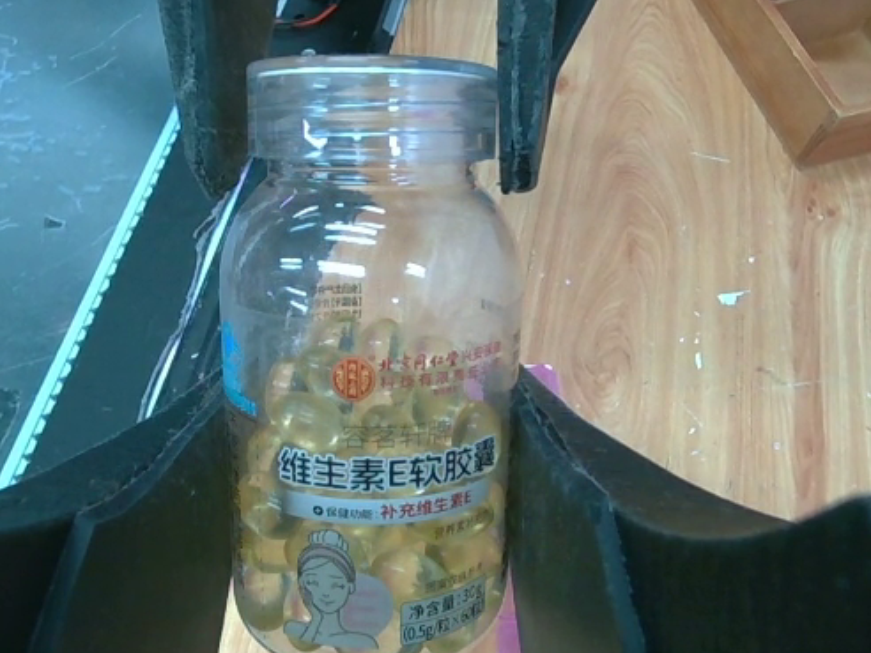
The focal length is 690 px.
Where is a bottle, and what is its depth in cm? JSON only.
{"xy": [369, 298], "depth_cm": 9.8}
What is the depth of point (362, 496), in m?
0.102
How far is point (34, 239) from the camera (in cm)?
41.4
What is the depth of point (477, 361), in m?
0.105
